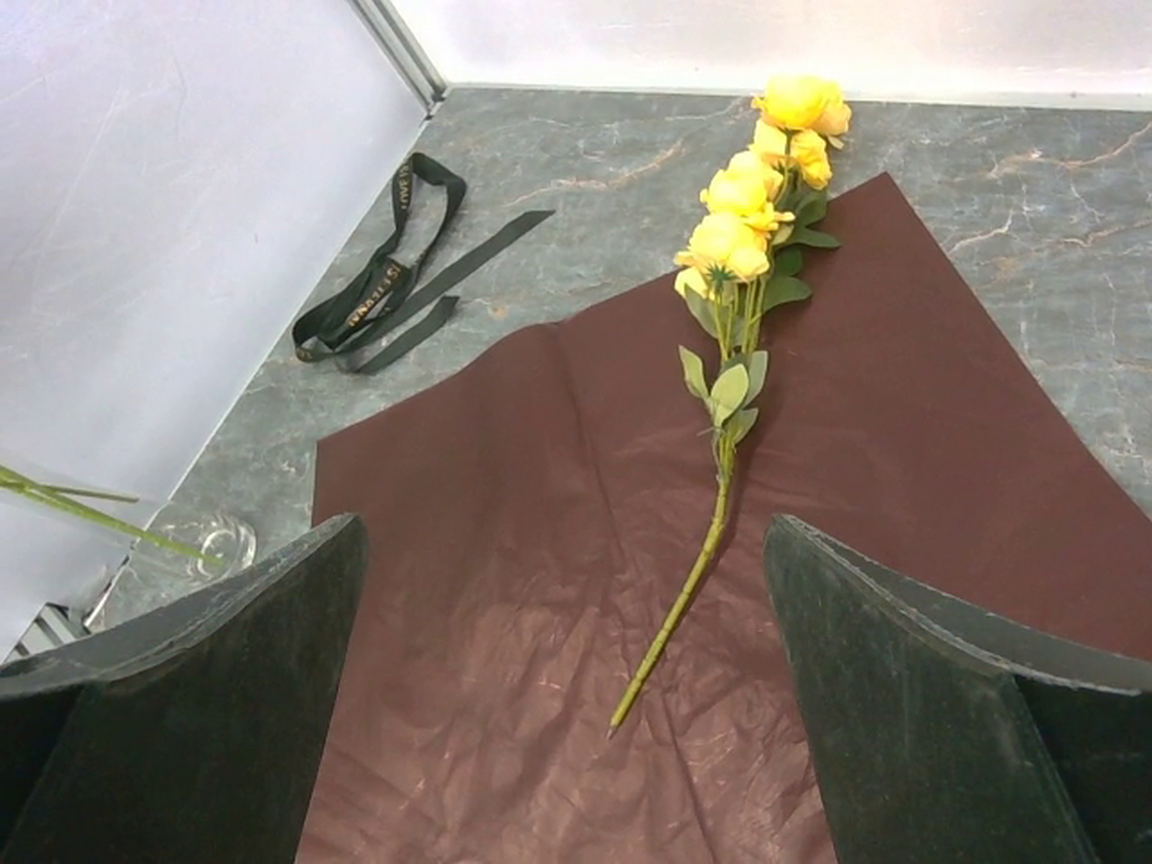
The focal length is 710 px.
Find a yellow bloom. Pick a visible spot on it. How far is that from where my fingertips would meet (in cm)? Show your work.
Where the fingertips would meet: pixel (563, 532), depth ≈ 14.9 cm
Yellow bloom: pixel (794, 99), depth ≈ 49.1 cm
Ahead = object depth - fingertip depth = 49.1 - 14.9 = 34.2 cm
Right of the fingertips ≈ 15.8 cm
Down from the fingertips ≈ -25.5 cm
Total distance = √(ahead² + right² + down²) = √(34.2² + 15.8² + (-25.5)²) = 45.5 cm
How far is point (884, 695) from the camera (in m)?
0.094
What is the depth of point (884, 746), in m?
0.094
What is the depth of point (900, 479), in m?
0.419
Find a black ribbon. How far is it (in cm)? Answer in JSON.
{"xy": [378, 301], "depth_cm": 69.2}
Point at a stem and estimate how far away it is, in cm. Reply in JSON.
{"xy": [726, 454], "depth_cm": 45.1}
